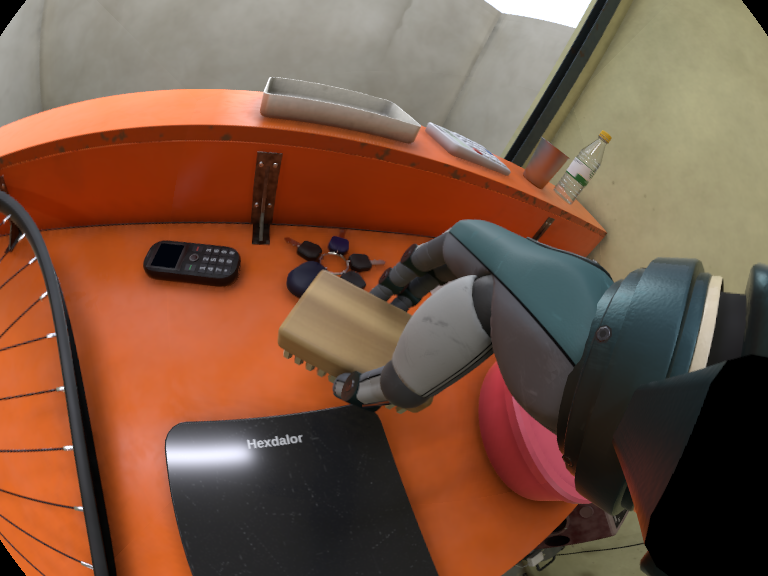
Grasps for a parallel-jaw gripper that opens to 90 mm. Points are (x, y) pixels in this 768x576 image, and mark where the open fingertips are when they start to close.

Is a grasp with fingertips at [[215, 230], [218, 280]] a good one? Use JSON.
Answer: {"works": false, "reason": "finger_hits_object"}

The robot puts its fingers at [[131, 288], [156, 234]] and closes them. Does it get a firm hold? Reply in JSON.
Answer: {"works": false, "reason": "slips"}

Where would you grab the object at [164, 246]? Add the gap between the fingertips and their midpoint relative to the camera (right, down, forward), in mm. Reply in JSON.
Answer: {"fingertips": [[180, 296], [204, 240]], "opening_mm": 82, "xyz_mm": [-200, -23, 241]}

